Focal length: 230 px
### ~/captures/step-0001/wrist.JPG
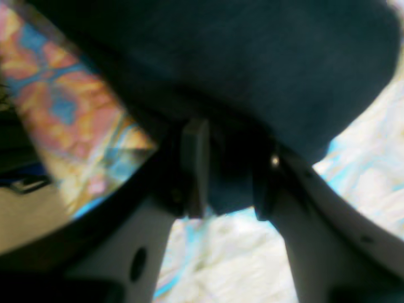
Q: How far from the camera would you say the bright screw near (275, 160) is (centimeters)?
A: 8.9
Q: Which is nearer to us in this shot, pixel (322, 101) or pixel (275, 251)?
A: pixel (322, 101)
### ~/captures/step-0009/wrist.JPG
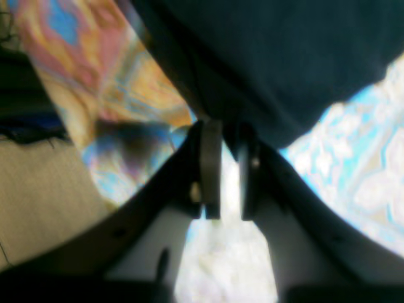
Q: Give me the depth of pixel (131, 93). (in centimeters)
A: 14.0
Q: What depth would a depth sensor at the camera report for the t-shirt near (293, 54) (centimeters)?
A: 13.0
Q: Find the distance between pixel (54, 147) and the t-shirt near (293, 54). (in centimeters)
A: 88.8
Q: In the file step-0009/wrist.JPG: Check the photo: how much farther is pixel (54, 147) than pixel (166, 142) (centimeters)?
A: 68.1
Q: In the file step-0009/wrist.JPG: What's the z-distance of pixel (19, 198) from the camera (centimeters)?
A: 86.1
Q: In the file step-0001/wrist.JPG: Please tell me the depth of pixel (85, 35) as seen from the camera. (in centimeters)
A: 13.1
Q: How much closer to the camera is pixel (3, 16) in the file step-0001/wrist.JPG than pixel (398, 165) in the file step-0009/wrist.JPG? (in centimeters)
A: 3.0
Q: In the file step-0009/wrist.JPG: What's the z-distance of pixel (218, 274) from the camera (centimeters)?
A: 17.9
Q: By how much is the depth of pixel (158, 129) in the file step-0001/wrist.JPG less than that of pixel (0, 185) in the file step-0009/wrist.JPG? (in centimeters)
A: 70.8
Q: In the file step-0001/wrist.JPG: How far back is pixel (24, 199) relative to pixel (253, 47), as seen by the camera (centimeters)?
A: 71.8
